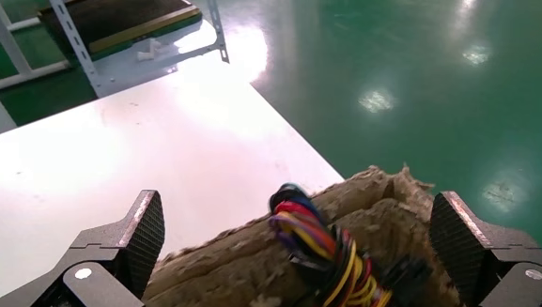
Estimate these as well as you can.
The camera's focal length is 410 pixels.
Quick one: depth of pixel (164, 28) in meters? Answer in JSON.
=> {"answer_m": 1.59}
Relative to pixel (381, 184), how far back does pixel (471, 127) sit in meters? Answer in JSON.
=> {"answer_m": 1.49}
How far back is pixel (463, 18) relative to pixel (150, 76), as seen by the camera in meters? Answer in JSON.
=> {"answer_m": 0.89}
